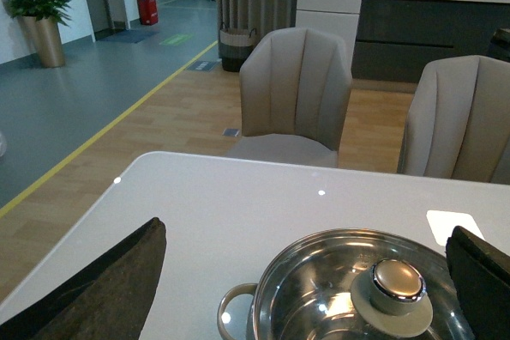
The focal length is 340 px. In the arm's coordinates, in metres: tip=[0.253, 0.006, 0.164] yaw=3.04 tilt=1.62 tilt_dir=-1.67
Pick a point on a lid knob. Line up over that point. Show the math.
Lid knob: at (398, 281)
Where the gripper would land: below the image
Gap right in the image ≈ 0.099 m
Gap up in the image ≈ 0.126 m
Image right, in the arm's axes = (cos(yaw), sin(yaw)) = (cos(3.04), sin(3.04)) = (-0.995, 0.101)
Image up, in the arm's axes = (-sin(yaw), cos(yaw)) = (-0.101, -0.995)
Move = gap right × image right + gap up × image up = 0.099 × (-0.995, 0.101) + 0.126 × (-0.101, -0.995) = (-0.111, -0.115) m
Target = tip + move = (0.253, 0.006) + (-0.111, -0.115) = (0.142, -0.109) m
Length of the move = √((-0.111)² + (-0.115)²) = 0.160 m
Lined up before the move (within 0.02 m)? 0.160 ≥ 0.02, so no
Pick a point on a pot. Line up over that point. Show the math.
Pot: at (287, 315)
Where the gripper would land: below the image
Gap right in the image ≈ 0.013 m
Gap up in the image ≈ 0.164 m
Image right, in the arm's axes = (cos(yaw), sin(yaw)) = (cos(3.04), sin(3.04)) = (-0.995, 0.101)
Image up, in the arm's axes = (-sin(yaw), cos(yaw)) = (-0.101, -0.995)
Move = gap right × image right + gap up × image up = 0.013 × (-0.995, 0.101) + 0.164 × (-0.101, -0.995) = (-0.029, -0.162) m
Target = tip + move = (0.253, 0.006) + (-0.029, -0.162) = (0.224, -0.156) m
Length of the move = √((-0.029)² + (-0.162)²) = 0.165 m
Lined up before the move (within 0.02 m)? 0.165 ≥ 0.02, so no
